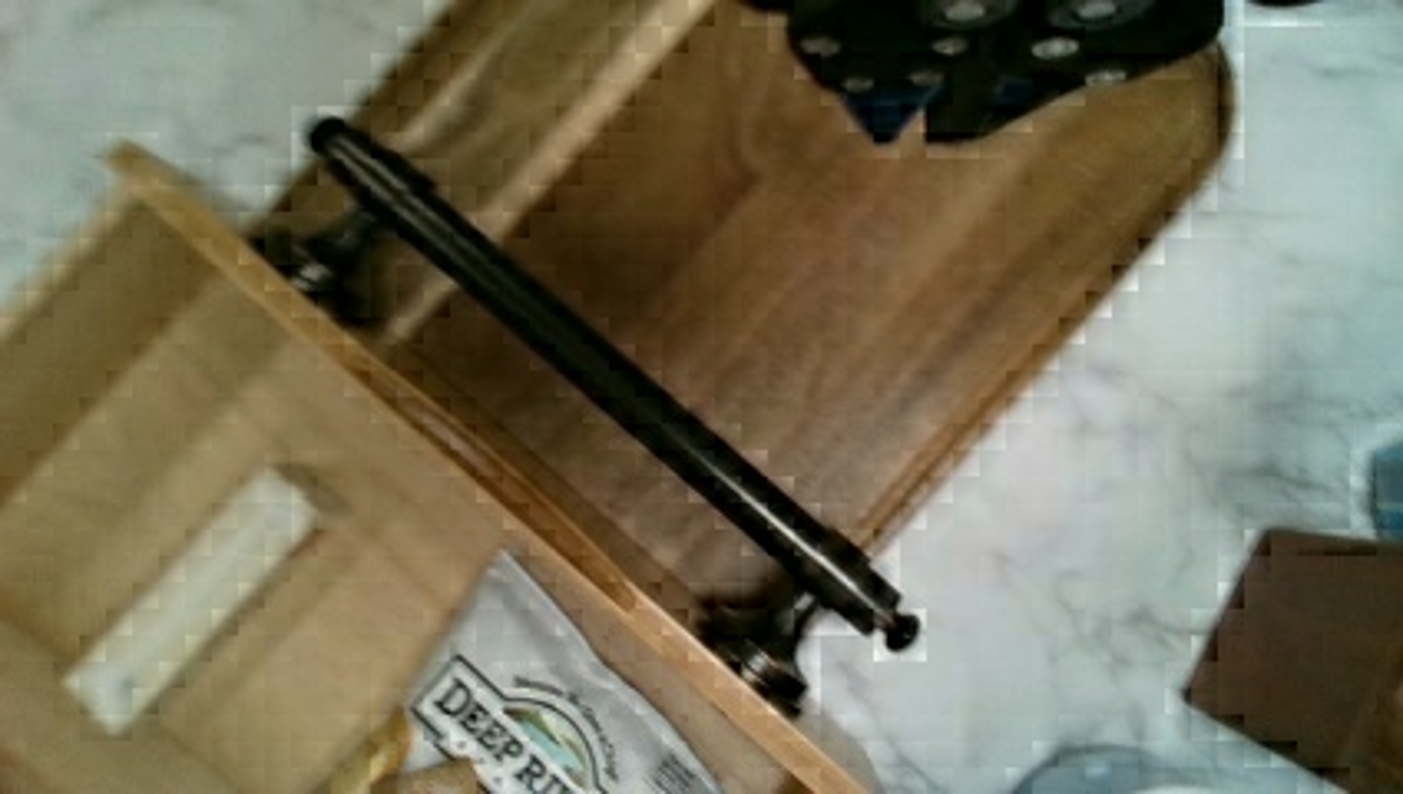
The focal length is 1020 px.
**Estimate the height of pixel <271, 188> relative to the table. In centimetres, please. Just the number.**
0.0

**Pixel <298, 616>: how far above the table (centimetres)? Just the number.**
2.8

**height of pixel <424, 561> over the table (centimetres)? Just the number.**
2.8

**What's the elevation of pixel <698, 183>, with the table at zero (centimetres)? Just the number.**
1.6

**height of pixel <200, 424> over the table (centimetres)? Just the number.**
2.9

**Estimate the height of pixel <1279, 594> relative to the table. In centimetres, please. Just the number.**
3.4

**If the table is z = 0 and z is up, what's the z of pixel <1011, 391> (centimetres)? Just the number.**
2.4

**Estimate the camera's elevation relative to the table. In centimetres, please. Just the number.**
46.4

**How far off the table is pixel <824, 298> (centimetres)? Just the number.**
1.7

